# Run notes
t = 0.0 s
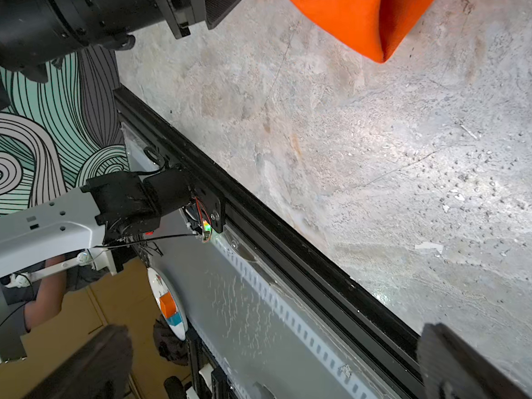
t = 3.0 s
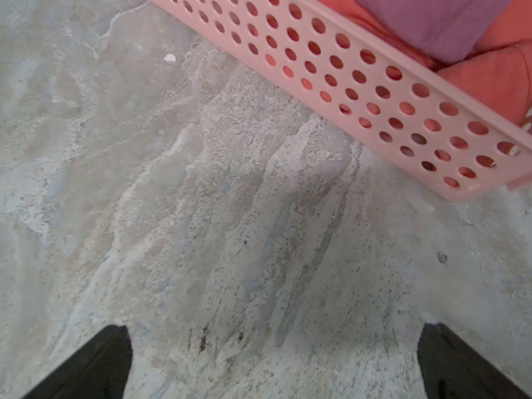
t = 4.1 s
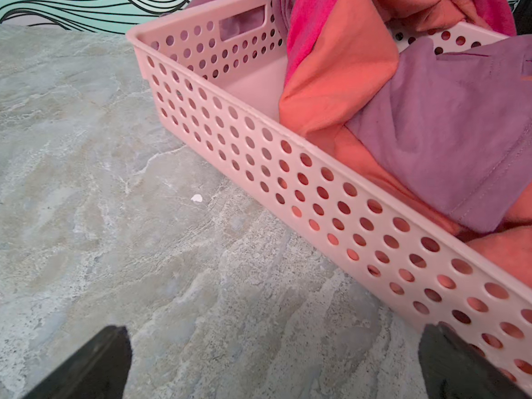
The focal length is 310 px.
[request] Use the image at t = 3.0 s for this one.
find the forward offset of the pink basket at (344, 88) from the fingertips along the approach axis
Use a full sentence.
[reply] Along where the gripper points, the separation between its tips and the pink basket at (344, 88) is 11.9 cm.
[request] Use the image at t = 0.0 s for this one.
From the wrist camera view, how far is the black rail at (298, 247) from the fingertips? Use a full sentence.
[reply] The gap between the jaw tips and the black rail at (298, 247) is about 26.1 cm.
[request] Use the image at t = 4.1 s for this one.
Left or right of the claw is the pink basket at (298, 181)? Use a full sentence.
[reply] To reach the pink basket at (298, 181), the hand has to go right.
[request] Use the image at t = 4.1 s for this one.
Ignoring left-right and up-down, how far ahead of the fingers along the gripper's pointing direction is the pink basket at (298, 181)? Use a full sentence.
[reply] Ignoring sideways offset, the pink basket at (298, 181) is ahead of the fingertips along the gripper's axis by 9.7 cm.
